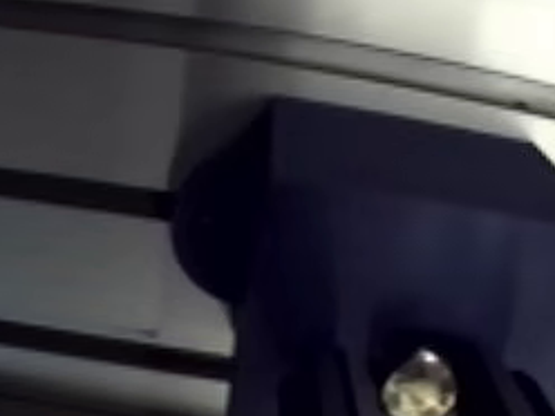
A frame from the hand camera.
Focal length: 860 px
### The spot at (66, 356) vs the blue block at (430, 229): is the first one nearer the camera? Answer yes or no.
No

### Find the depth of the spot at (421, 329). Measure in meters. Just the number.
0.174

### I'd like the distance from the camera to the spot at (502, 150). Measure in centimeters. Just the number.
21.8

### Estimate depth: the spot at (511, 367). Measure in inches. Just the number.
6.6

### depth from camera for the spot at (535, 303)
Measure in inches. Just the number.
6.8

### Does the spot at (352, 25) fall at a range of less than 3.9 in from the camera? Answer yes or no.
No

